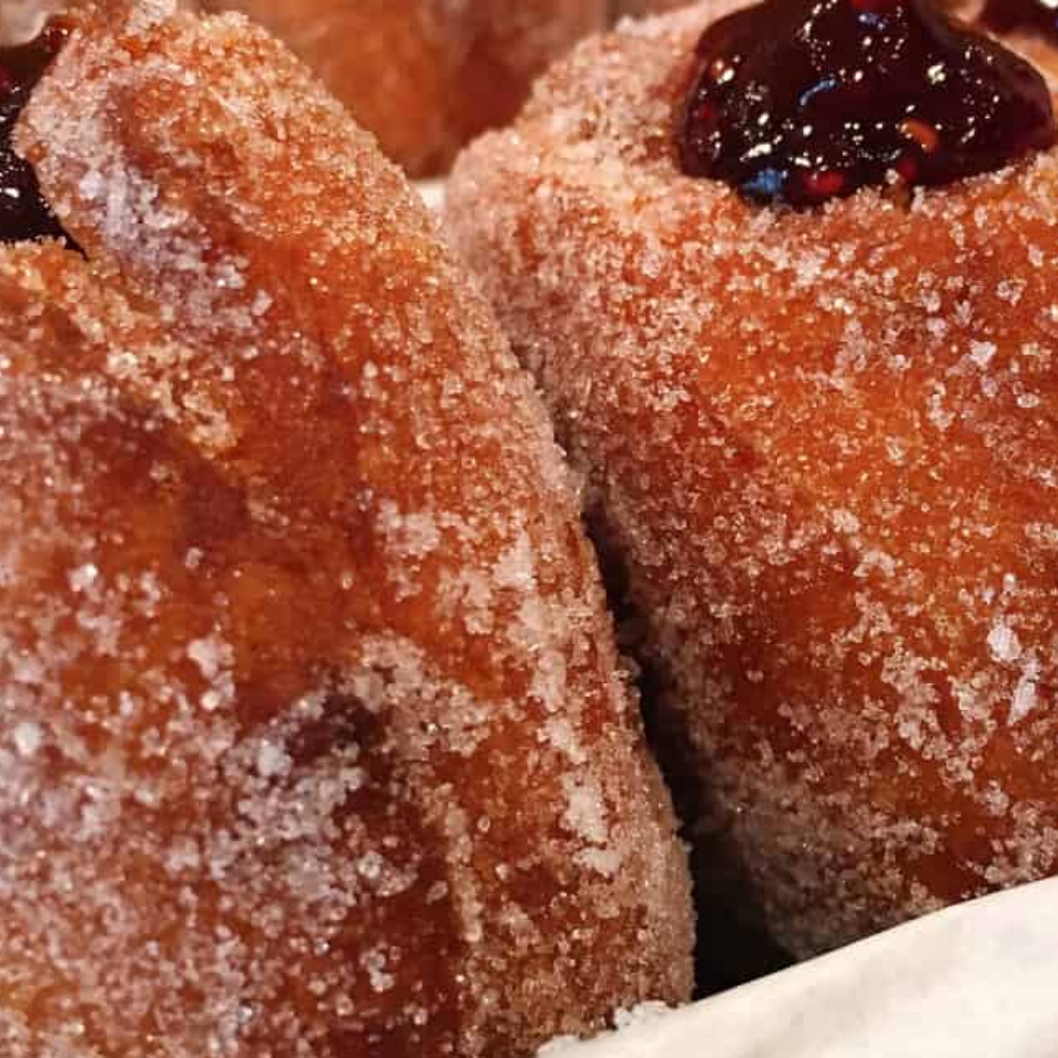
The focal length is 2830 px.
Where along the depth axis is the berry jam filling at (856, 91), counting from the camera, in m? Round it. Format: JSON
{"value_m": 0.31}
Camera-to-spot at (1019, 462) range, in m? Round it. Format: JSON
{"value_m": 0.30}
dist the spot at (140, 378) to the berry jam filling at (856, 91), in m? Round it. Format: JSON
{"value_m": 0.09}
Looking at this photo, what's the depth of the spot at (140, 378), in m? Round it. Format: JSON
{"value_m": 0.28}
